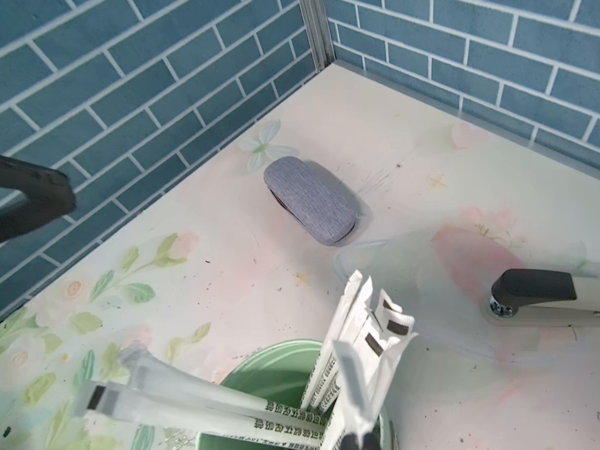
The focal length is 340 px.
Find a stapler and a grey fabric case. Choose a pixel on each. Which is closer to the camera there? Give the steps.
Stapler: pixel (537, 297), depth ≈ 30.3 cm
Grey fabric case: pixel (318, 205), depth ≈ 42.3 cm
Depths: 30.3 < 42.3
Answer: stapler
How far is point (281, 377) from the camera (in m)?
0.225
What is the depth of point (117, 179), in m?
0.529
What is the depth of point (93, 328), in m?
0.426
